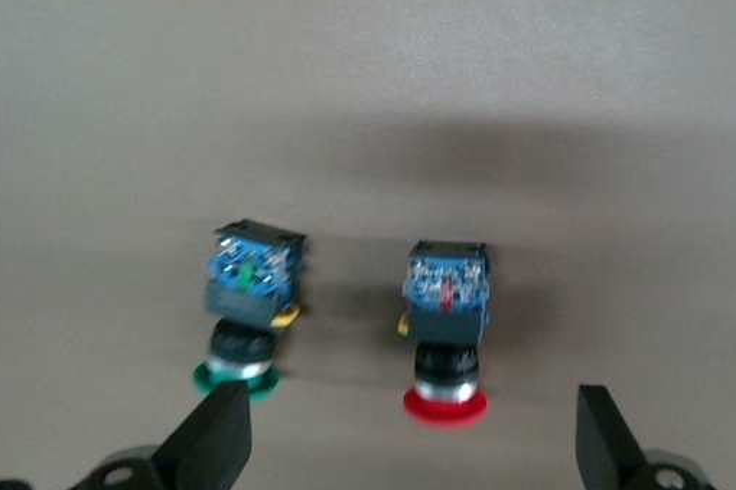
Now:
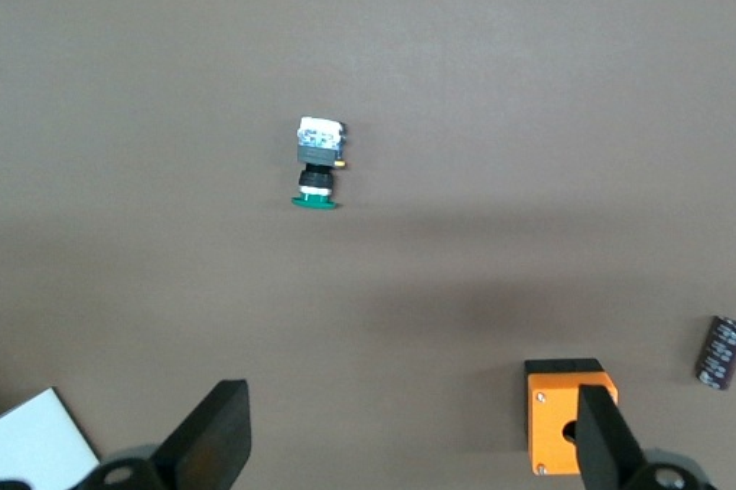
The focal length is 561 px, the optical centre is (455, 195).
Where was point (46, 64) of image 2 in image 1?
out of view
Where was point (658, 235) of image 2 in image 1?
out of view
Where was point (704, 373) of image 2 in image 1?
out of view
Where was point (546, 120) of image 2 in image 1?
[691, 269]
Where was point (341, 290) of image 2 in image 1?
out of view
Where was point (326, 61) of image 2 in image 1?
[277, 118]
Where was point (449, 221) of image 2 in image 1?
[483, 426]
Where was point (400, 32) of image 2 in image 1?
[421, 74]
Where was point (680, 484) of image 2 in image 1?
on the gripper
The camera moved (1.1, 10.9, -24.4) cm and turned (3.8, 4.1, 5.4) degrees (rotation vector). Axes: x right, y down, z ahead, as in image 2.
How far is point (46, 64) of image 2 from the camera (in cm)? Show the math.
Same point in image 1: out of view, so can't triangulate
Estimated depth ≈ 49.6 cm
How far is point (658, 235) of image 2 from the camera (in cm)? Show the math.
Same point in image 1: out of view, so can't triangulate
Estimated depth ≈ 51.8 cm
